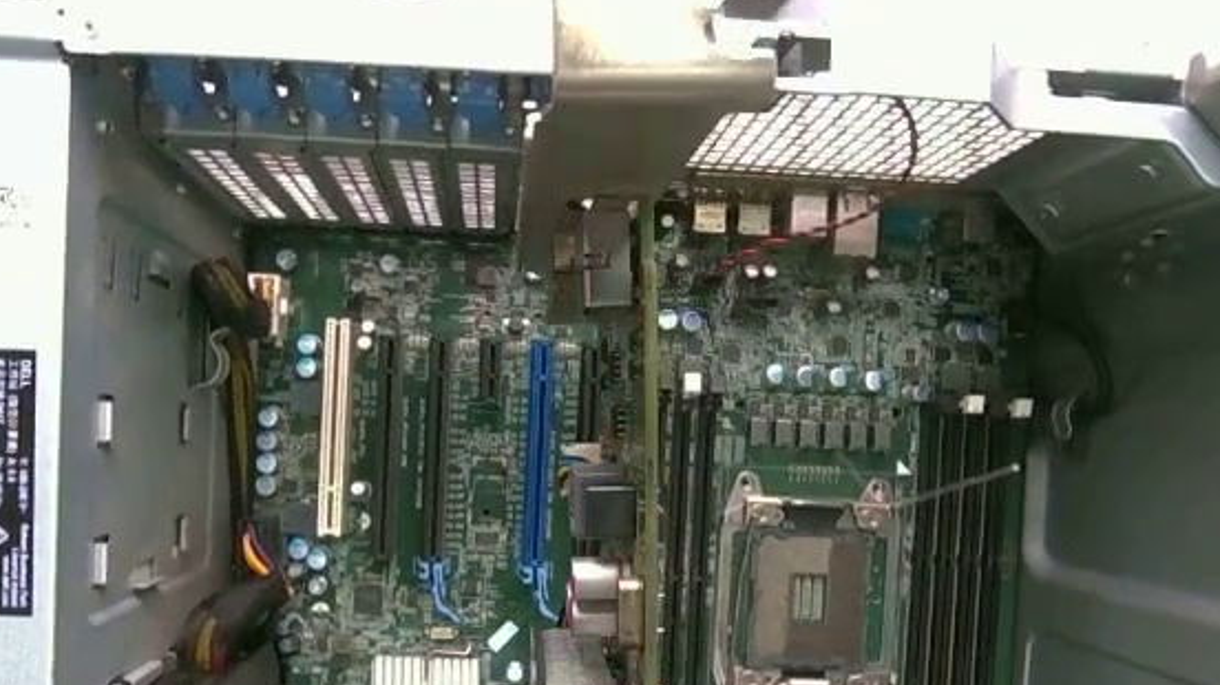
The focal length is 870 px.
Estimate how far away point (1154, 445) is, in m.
0.300
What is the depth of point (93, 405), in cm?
22.9
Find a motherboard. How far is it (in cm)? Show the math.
Pixel: (445, 436)
Opposite edges: (257, 484), (1017, 512)
Size in pixels = √((1017 - 257)² + (512 - 484)²) = 761 px
Physical size ≈ 31.8 cm
Depth = focal length × physical size / size in pixels = 870 × 31.8 / 761 = 36.4 cm
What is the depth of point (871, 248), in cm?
33.3
